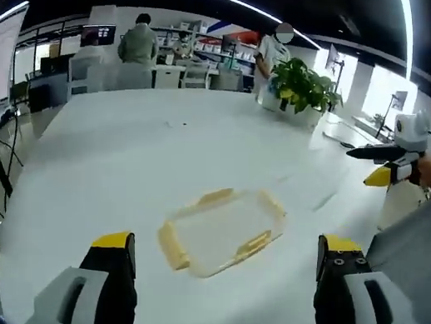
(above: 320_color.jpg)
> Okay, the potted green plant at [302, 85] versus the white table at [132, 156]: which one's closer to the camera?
the white table
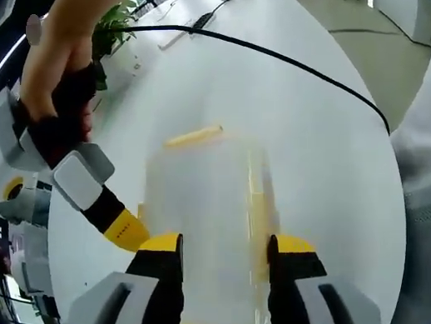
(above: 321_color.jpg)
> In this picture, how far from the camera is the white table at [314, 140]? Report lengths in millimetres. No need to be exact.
174 millimeters
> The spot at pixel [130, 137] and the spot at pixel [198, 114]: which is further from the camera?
the spot at pixel [130, 137]
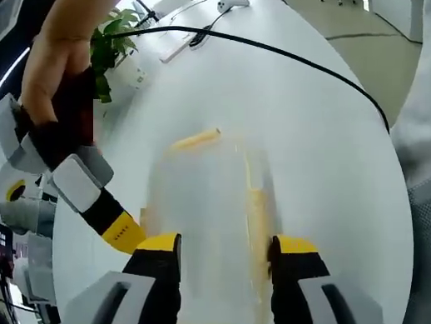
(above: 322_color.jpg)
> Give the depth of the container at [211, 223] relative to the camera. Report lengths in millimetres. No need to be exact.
201 millimeters
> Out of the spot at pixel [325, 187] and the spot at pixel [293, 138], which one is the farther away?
the spot at pixel [293, 138]
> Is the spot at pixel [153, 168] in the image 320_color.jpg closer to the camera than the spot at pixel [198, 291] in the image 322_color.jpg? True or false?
false
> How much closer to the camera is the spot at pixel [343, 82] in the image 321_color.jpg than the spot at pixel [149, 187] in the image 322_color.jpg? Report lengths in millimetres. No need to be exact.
107 millimeters
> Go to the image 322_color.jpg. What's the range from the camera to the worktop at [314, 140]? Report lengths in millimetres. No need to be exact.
176 millimeters
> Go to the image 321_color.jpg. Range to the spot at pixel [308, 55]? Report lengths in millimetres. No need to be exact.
213 millimeters
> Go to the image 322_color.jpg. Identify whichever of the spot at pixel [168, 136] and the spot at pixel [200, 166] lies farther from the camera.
the spot at pixel [168, 136]
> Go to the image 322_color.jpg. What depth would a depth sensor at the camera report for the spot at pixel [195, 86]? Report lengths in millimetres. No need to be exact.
332 millimeters
